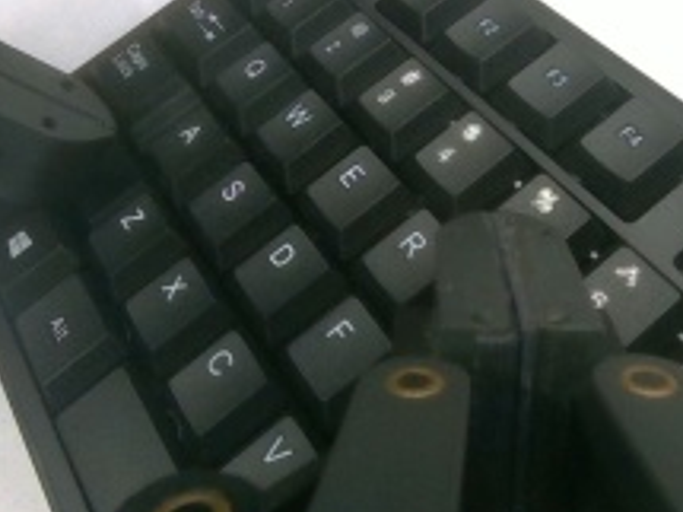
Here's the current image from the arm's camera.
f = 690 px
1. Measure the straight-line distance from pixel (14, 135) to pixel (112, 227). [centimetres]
2.4 centimetres
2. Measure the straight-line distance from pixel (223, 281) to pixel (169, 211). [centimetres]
2.2 centimetres
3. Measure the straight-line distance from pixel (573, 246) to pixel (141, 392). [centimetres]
7.7 centimetres
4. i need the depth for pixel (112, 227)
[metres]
0.141 metres
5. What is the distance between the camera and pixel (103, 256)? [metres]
0.139 metres
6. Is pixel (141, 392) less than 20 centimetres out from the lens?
Yes
